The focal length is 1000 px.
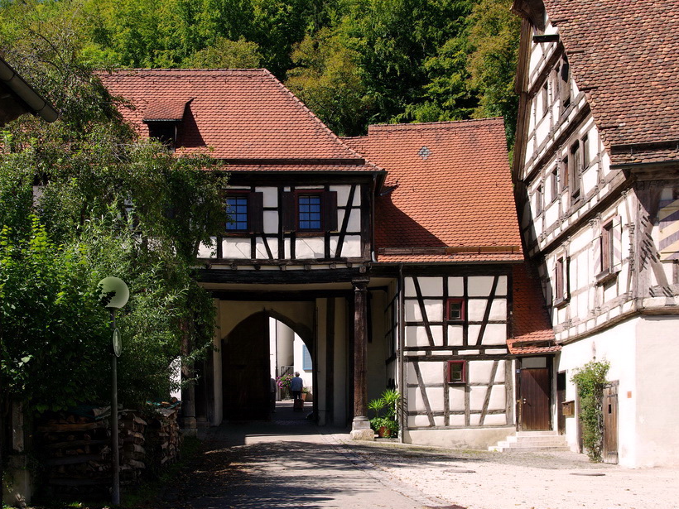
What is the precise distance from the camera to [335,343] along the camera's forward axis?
89.5 feet

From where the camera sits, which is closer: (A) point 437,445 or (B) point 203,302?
(B) point 203,302

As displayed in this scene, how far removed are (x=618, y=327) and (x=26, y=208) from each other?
35.8 feet

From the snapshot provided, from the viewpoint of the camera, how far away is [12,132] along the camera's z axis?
15.8 metres

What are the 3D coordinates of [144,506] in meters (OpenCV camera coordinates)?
(-2.21, 2.86, 11.35)

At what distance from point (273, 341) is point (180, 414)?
1275 inches

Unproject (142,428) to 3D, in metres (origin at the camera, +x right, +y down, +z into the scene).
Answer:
(-2.57, 2.26, 13.05)

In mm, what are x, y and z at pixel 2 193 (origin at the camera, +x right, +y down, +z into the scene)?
(-4658, -848, 13870)

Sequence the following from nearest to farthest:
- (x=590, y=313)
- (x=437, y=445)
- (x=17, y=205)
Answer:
(x=17, y=205), (x=590, y=313), (x=437, y=445)

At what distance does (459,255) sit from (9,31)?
12378 millimetres

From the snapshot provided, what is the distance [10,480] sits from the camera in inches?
421

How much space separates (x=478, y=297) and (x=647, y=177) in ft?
26.1

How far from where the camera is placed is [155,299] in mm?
14208

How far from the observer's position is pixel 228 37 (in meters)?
46.9

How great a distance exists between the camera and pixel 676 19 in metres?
20.0

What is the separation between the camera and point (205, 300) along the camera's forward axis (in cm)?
1728

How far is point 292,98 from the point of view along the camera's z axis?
25.8 metres

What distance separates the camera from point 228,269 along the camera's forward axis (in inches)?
921

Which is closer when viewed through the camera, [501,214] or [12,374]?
[12,374]

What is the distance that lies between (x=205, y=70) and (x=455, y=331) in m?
9.47

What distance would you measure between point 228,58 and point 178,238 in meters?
26.8

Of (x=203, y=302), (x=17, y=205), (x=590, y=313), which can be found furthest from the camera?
(x=590, y=313)

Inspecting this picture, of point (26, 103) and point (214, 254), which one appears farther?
point (214, 254)
